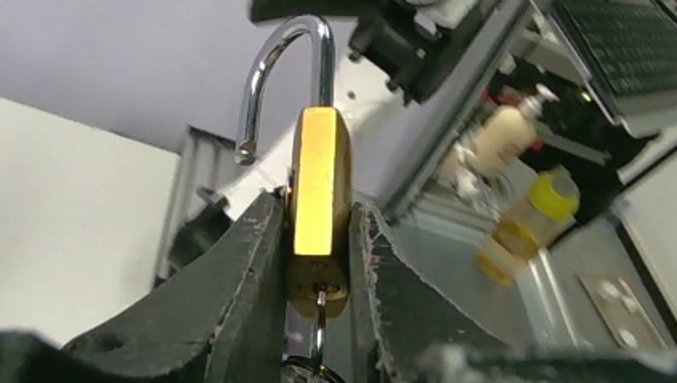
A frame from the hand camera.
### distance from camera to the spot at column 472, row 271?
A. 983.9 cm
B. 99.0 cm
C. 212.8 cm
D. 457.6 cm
B

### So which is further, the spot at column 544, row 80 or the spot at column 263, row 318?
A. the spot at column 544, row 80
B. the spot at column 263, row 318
A

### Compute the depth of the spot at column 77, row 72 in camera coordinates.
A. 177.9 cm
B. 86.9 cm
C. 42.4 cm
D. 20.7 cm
B

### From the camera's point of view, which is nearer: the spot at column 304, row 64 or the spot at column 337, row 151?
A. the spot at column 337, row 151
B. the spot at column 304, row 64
A

